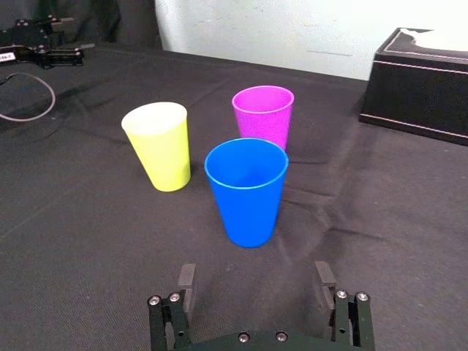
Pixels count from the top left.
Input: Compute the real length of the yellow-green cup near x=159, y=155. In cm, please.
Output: 9.5 centimeters
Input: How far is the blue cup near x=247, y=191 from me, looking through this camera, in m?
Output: 0.198 meters
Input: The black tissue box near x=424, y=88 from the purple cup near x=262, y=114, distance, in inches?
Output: 8.4 inches
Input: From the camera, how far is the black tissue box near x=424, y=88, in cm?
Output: 33.9 centimeters
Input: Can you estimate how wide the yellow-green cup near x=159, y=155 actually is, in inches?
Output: 2.1 inches
